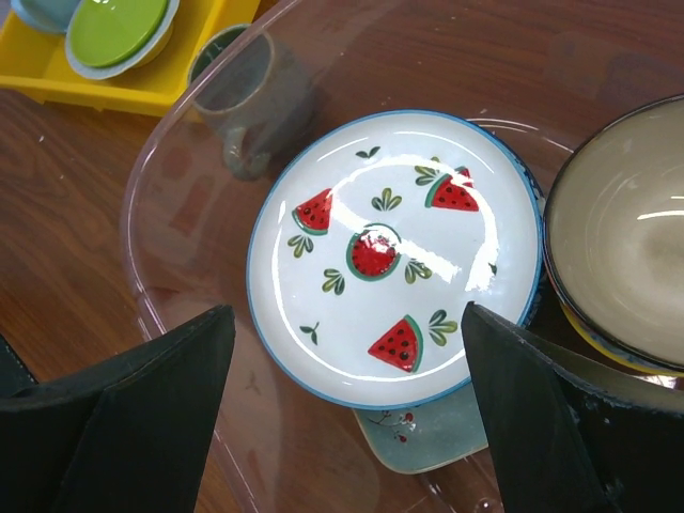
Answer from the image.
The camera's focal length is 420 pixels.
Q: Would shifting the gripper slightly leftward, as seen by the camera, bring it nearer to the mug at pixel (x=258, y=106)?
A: Yes
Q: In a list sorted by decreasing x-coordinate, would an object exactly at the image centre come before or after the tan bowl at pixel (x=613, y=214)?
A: After
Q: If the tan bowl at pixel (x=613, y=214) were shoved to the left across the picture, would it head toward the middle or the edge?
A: The middle
